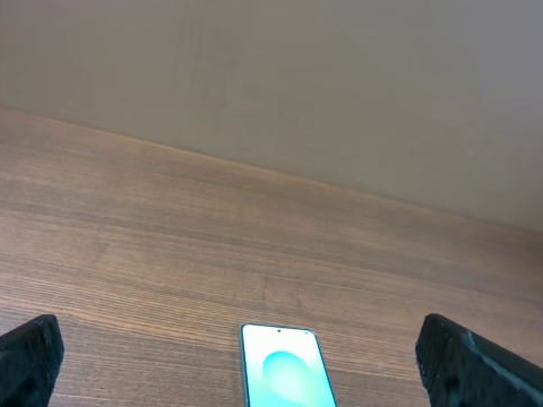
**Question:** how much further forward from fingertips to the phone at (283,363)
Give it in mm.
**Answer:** Looks like 136 millimetres.

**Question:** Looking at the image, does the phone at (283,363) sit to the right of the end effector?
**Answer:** yes

